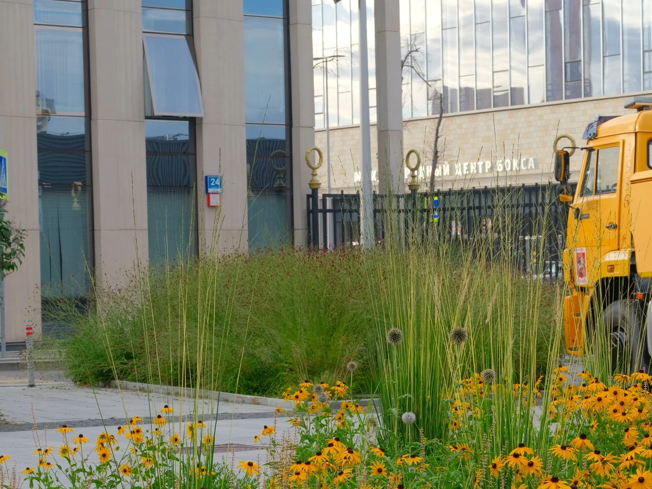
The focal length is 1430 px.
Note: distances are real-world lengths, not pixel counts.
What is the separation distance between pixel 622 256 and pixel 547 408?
710 cm

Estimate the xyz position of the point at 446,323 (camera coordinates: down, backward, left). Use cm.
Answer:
(41, -743, -63)

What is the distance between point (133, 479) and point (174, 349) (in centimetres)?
564

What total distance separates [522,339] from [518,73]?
43.9 meters

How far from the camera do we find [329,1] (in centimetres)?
5853

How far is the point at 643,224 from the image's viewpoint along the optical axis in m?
12.5

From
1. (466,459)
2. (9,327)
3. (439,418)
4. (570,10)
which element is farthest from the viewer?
(570,10)

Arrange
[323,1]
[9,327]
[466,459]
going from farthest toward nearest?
[323,1]
[9,327]
[466,459]

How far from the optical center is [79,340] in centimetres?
1718

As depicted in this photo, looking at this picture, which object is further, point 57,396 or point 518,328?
point 57,396

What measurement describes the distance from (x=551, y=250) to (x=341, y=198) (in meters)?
12.7

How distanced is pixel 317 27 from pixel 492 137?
11063 mm

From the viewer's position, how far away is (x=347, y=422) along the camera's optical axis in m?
6.66

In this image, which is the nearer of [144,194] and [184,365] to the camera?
[184,365]

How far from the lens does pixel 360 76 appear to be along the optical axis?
999 inches

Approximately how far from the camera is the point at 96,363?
16.8m

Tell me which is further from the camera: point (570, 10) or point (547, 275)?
point (570, 10)

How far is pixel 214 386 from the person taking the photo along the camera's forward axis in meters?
6.78

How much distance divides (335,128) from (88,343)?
41161mm

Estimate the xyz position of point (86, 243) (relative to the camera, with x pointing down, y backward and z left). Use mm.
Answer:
(-32, -26430, 4272)

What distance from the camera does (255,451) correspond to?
10093 millimetres

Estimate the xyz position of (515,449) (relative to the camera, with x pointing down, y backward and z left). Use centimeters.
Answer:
(71, -491, -65)

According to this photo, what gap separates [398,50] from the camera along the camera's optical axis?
2963 cm
